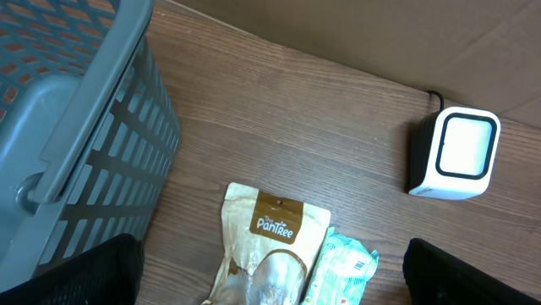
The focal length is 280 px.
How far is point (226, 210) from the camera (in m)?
0.378
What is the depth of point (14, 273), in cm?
14.6
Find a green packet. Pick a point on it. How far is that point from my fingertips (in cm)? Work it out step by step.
Where the fingertips would meet: pixel (268, 250), depth ≈ 9.5 cm
Green packet: pixel (347, 265), depth ≈ 37.4 cm
Forward = object depth − fingertip depth = 37.4 − 9.5 = 27.9 cm
Right of the fingertips ≈ 10.4 cm
Down from the fingertips ≈ 11.9 cm
Distance = √(forward² + right² + down²) = √(27.9² + 10.4² + 11.9²) = 32.1 cm
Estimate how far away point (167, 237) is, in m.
0.389
